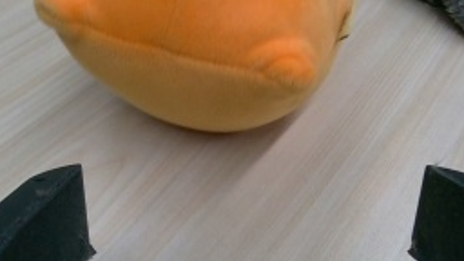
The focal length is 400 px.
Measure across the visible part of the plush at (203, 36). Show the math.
Actual size ~ 11.9 cm
Edges: (58, 36), (347, 36)
Size in the image = 347 - 58 = 289 px
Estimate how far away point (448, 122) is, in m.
0.208
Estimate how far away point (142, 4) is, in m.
0.133
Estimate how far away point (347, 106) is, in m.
0.216
